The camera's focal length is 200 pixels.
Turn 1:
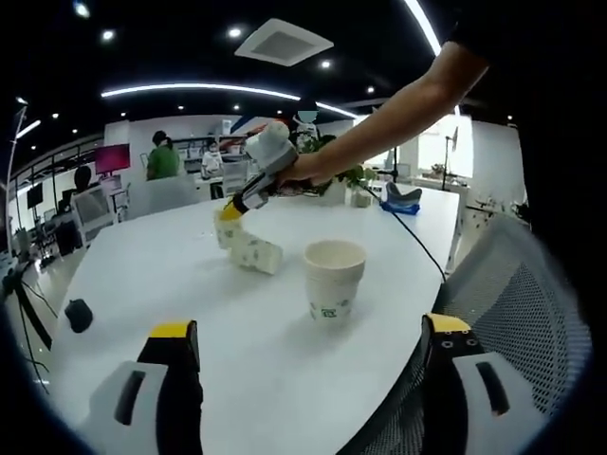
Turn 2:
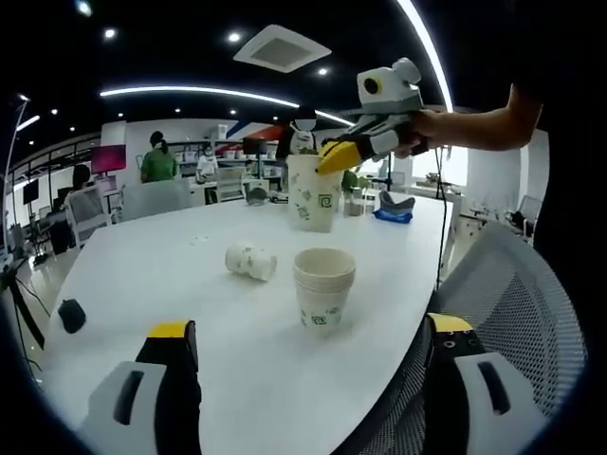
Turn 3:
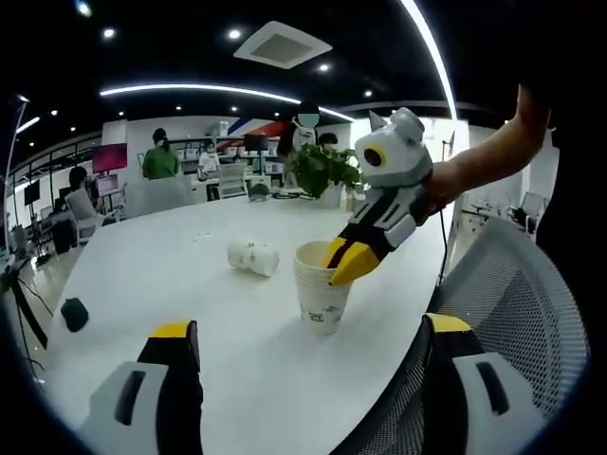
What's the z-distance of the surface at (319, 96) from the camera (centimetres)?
450.8

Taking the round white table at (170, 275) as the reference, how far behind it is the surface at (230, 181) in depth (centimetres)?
262.3

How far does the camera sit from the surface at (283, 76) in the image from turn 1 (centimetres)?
338.7

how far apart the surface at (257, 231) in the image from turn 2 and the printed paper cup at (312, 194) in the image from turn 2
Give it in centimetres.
47.9

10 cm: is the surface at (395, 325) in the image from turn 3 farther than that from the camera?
Yes.

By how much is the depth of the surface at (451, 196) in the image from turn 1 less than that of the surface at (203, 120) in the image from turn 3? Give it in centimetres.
318.8

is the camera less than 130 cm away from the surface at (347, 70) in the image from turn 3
No.

